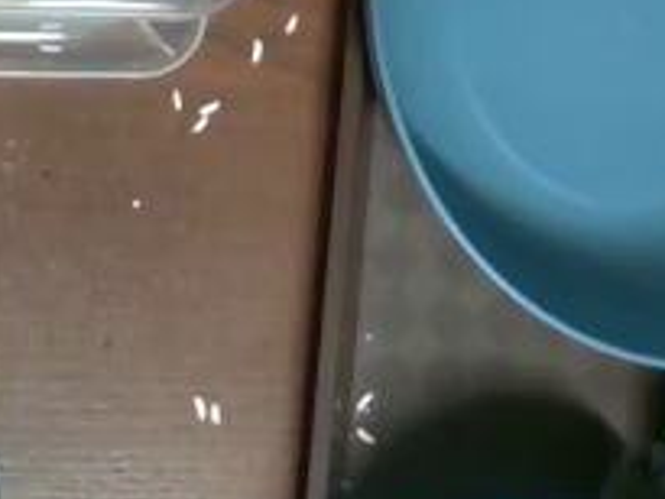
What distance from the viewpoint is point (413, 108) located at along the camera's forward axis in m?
0.302

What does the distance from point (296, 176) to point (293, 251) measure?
2.2 cm

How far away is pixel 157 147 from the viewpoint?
0.294 meters

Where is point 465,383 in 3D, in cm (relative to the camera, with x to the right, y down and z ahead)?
(4.0, 4.0, 32.6)

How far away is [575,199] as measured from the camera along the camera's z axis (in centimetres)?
32.9

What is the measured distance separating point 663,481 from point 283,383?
226mm

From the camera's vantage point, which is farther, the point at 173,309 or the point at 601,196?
the point at 601,196

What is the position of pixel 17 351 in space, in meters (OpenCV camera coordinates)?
(-0.085, 0.027, 0.288)

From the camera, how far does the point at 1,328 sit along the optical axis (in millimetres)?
286

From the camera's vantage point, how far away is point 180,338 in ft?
0.987

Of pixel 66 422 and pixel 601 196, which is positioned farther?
pixel 601 196

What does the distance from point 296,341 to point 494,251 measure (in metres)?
0.063

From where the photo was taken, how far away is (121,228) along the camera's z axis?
0.293 metres

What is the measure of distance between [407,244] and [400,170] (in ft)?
0.073

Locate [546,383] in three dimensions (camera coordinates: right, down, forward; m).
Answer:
(0.066, 0.041, 0.334)

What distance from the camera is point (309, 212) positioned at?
0.309m

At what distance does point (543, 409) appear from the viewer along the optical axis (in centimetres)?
33.5

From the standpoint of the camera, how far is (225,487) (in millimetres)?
308

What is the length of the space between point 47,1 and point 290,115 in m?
0.126

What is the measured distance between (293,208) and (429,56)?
6.0 cm
